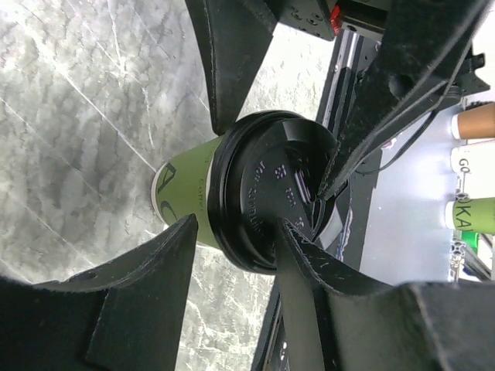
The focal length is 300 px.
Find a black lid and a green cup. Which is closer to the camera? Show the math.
Black lid: pixel (271, 160), depth: about 14.7 cm
Green cup: pixel (472, 216), depth: about 62.3 cm
Comparison: 14.7 < 62.3
Closer to the camera: black lid
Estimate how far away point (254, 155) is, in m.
0.140
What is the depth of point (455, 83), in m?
0.320
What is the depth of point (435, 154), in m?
0.641
